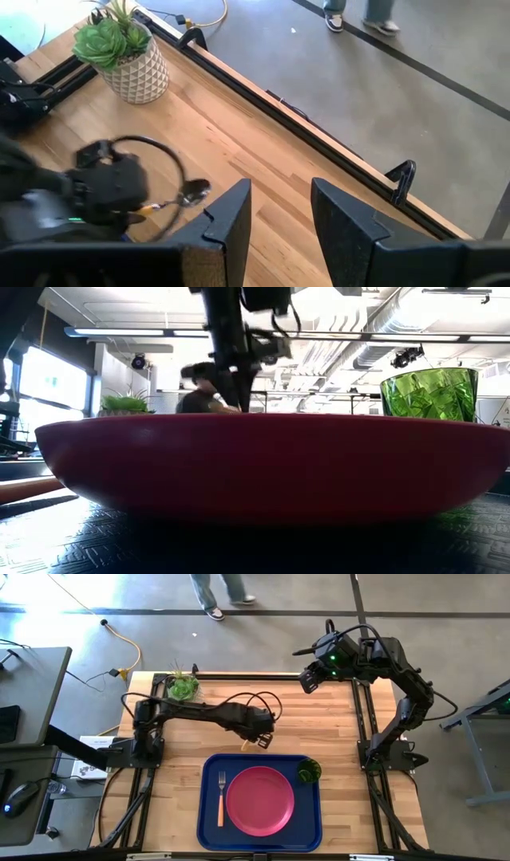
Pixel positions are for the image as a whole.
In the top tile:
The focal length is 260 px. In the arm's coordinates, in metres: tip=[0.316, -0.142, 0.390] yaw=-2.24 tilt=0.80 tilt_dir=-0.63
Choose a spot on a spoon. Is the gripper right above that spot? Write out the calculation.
Spoon: at (191, 191)
Spot straight below the gripper: (272, 248)
Gap right in the image ≈ -0.130 m
Gap up in the image ≈ 0.078 m
Image right, in the arm's axes = (cos(yaw), sin(yaw)) = (cos(-2.24), sin(-2.24)) = (-0.620, -0.784)
Image up, in the arm's axes = (-sin(yaw), cos(yaw)) = (0.784, -0.620)
Move = gap right × image right + gap up × image up = -0.130 × (-0.620, -0.784) + 0.078 × (0.784, -0.620) = (0.142, 0.054) m
Target = tip + move = (0.316, -0.142) + (0.142, 0.054) = (0.458, -0.088) m
Distance to move = √(0.142² + 0.054²) = 0.152 m
Lined up (within 0.02 m)? 0.152 ≥ 0.02, so no
